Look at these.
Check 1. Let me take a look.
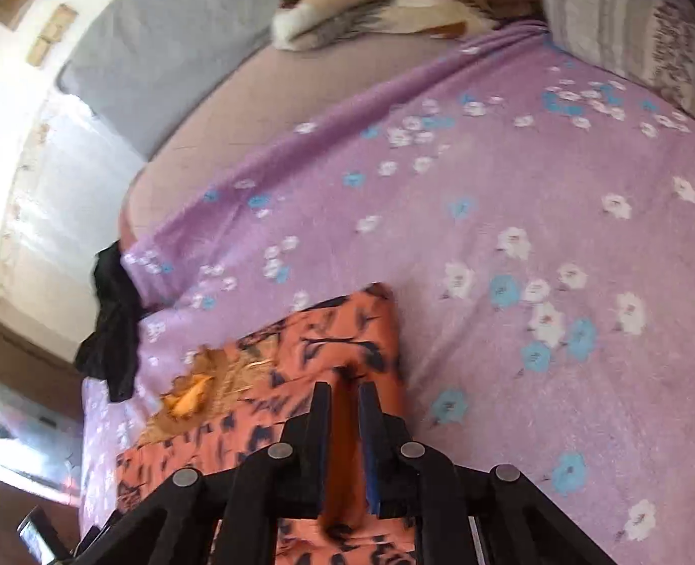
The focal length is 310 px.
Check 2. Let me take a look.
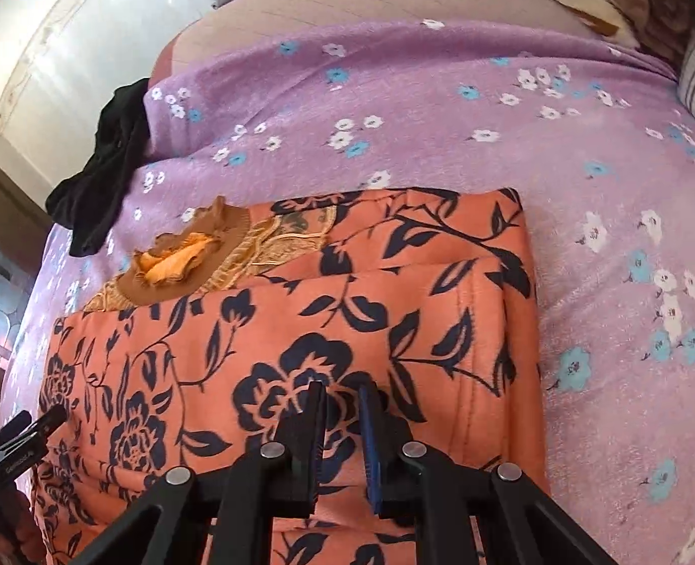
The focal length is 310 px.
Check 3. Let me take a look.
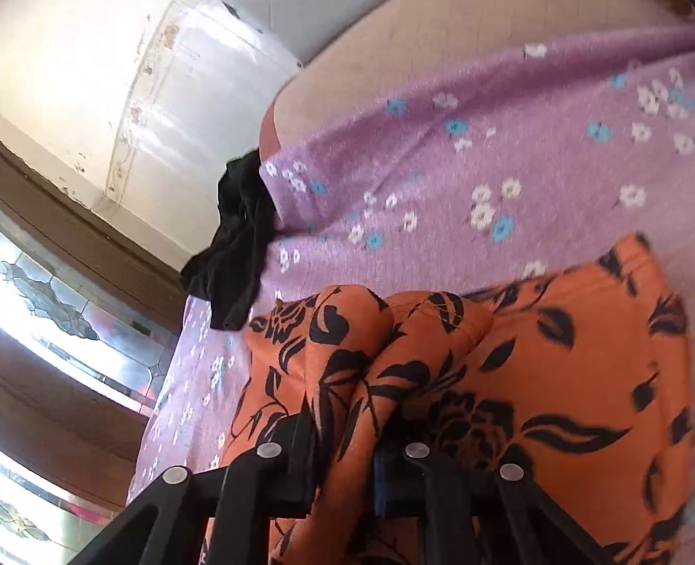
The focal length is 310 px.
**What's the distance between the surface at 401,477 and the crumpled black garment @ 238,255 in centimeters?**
50.3

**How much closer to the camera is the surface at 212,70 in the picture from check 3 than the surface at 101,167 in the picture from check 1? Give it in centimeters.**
71.5

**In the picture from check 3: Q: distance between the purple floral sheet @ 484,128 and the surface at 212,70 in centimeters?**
64.5

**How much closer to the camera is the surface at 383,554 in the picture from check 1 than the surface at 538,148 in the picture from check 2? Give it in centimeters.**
6.3

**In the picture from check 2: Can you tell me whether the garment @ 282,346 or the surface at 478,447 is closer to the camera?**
surface at 478,447

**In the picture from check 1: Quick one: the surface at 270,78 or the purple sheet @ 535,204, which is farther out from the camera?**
surface at 270,78

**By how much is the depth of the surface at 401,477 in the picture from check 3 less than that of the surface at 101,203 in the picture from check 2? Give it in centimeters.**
31.0

